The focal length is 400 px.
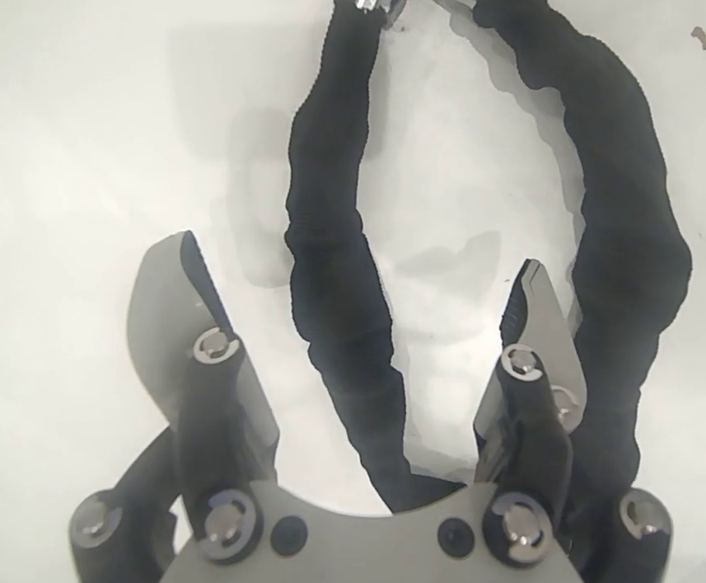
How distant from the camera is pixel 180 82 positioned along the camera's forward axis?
0.13 metres

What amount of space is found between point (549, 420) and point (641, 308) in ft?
0.26

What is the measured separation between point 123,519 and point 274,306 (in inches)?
4.07

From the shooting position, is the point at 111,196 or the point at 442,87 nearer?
the point at 442,87

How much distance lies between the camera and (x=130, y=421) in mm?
208

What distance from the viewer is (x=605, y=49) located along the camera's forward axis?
0.327 ft

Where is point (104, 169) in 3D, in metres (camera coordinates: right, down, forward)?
(-0.091, -0.044, 0.143)

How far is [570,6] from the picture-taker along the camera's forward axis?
0.11m

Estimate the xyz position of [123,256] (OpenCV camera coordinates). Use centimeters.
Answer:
(-9.2, -1.4, 16.1)

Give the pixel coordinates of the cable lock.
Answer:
[623, 214]

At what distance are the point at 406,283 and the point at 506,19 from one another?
9.4 centimetres

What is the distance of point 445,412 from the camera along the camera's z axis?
0.624 ft

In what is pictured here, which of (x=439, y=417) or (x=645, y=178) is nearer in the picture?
(x=645, y=178)

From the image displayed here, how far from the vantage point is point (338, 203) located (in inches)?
4.90

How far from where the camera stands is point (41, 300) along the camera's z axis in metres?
0.17

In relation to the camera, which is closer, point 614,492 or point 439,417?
point 614,492

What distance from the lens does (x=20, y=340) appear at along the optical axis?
0.606 ft

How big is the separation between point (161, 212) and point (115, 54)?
54mm
